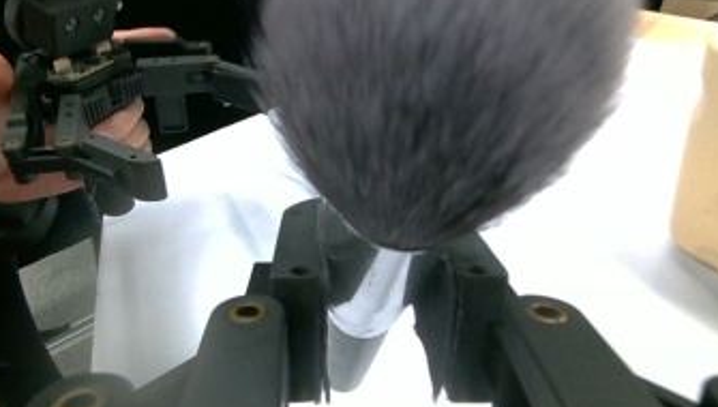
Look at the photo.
> Camera-to-point at <1, 345> range (inches)?
About 15.9 inches.
> Estimate how far from the lens the point at <166, 41> is. Answer in inches.
About 11.2 inches.
> I'm trying to figure out if the point at <665, 26> or the point at <506, 371> is closer to the camera. Which?
The point at <506, 371>.
> the depth at the point at <337, 247> (inches)?
About 3.2 inches.
> Please report the distance between the lens and the point at <245, 78>. Answer in inches.
About 11.0 inches.
> What's the z-distance of the point at <397, 148> from the camera (inches)?
About 2.2 inches.
